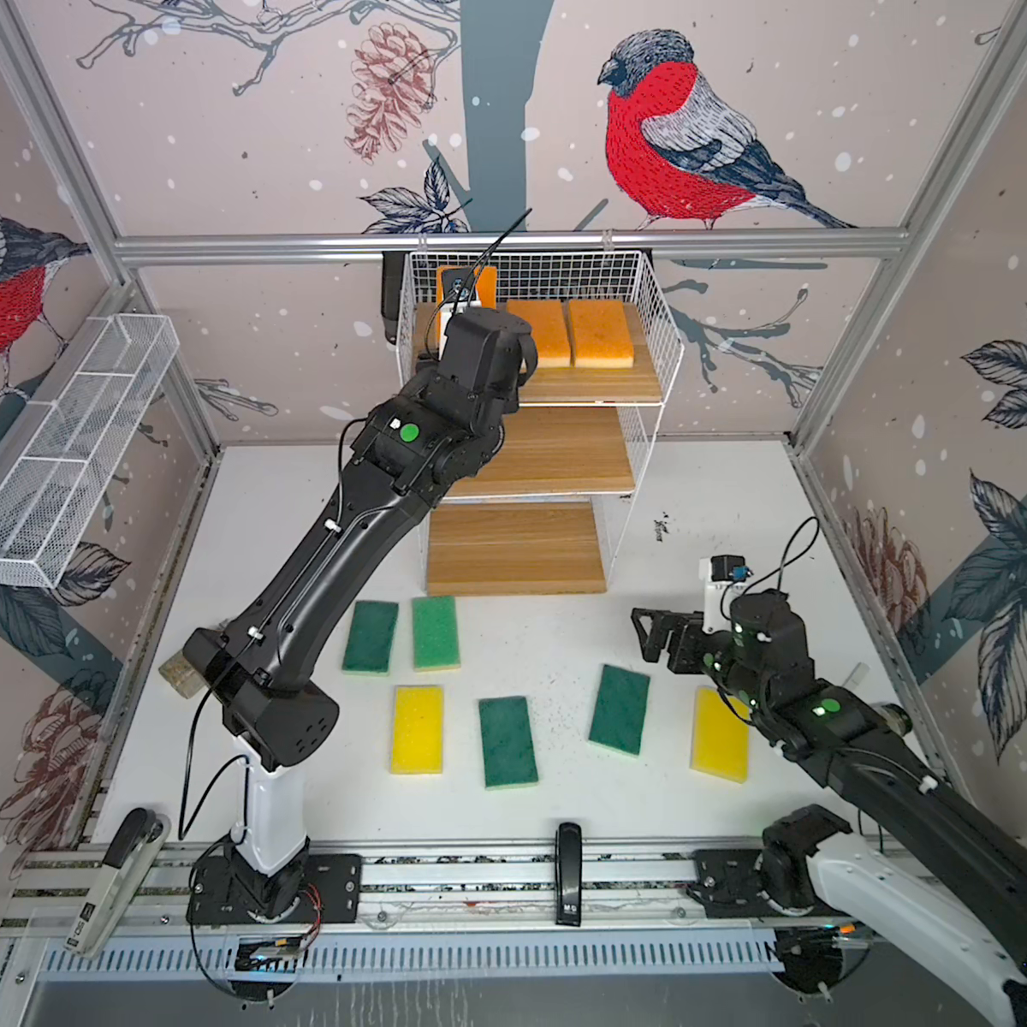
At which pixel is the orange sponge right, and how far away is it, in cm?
(601, 336), 74.5 cm
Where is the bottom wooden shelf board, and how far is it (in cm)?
(474, 549), 105.9 cm
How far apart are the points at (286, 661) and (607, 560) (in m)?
0.678
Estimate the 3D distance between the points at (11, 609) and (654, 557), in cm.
92.9
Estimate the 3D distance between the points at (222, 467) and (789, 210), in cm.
106.7
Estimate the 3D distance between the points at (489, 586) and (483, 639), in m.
0.088
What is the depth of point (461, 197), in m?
0.930
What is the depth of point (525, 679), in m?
0.922
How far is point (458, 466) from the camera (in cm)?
49.6
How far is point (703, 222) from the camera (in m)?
0.953
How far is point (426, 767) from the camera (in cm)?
84.4
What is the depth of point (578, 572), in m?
1.032
